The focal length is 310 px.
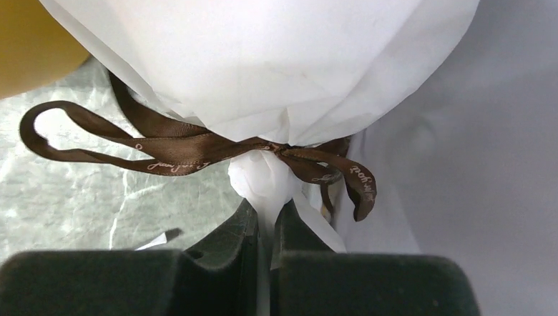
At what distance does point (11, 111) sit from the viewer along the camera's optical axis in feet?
0.62

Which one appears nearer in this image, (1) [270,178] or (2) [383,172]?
(1) [270,178]

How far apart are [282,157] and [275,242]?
3.7cm

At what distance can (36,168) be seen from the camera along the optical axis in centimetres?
20.8

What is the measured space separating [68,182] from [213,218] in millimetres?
102

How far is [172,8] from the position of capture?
0.243 ft

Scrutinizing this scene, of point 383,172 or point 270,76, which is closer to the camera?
point 270,76

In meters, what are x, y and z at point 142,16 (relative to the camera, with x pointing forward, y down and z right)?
(0.077, -0.035, -0.034)

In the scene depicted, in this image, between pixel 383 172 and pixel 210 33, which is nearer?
pixel 210 33

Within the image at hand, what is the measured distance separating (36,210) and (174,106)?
197mm

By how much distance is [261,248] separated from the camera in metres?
0.09

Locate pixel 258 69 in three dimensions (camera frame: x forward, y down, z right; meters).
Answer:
(0.079, -0.022, -0.005)

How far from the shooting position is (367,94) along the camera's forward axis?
0.09m

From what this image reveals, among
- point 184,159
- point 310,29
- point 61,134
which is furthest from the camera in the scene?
point 61,134

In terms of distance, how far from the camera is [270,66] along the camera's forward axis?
0.08 meters

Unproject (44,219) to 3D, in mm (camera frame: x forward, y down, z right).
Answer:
(225, 45, -170)

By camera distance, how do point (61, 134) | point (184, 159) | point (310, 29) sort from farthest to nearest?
point (61, 134), point (184, 159), point (310, 29)

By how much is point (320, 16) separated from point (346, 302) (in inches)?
2.40

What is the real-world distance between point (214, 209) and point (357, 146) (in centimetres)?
11.4

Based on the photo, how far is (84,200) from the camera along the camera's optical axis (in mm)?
221

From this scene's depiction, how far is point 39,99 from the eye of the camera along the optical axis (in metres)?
0.19

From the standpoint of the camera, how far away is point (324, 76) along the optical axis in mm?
80

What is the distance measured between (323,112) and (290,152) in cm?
2.9
